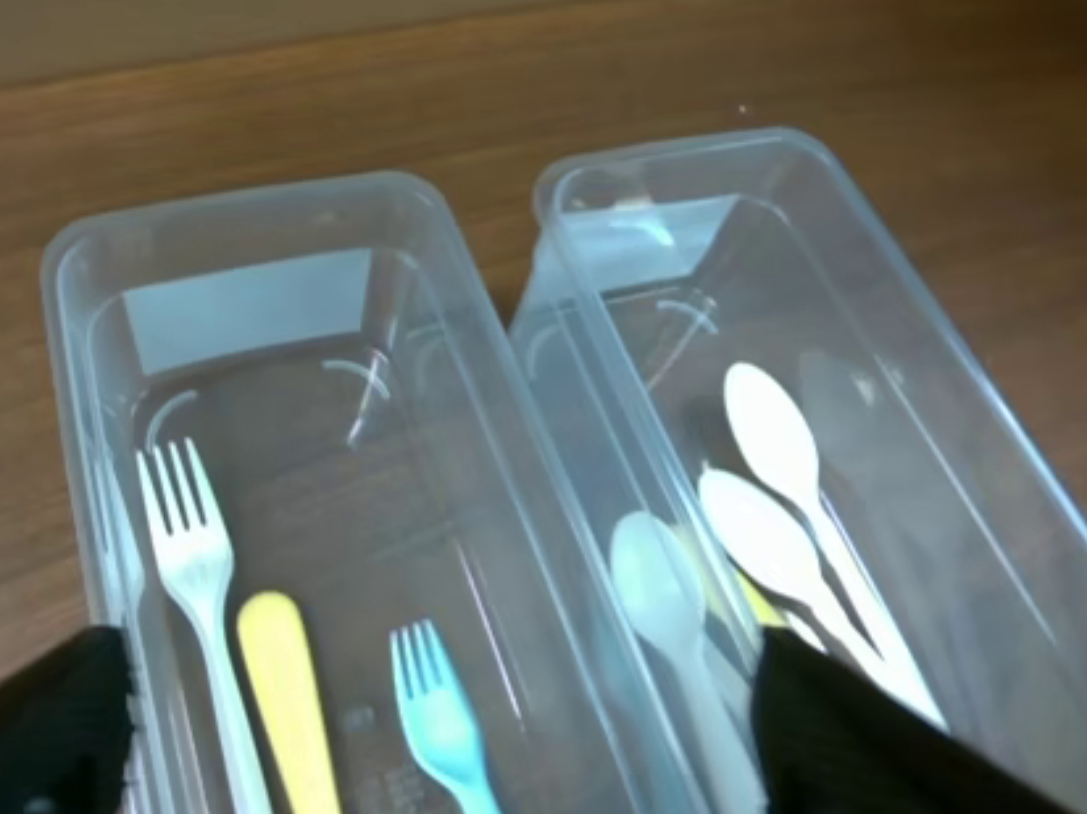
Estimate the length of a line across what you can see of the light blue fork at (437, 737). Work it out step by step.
Real size ≈ 2.5 cm
Edges: (408, 747), (476, 724)
Size in the image = √((476 - 408)² + (747 - 724)²) = 72 px
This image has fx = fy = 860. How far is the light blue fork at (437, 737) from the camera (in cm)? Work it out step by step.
Depth = focal length · real size / size in the image = 860 · 2.5 / 72 = 29.9 cm
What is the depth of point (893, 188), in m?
0.484
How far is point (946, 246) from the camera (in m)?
0.469
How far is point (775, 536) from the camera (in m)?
0.352
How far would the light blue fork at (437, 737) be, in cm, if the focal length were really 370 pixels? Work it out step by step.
Depth = focal length · real size / size in the image = 370 · 2.5 / 72 = 12.8 cm
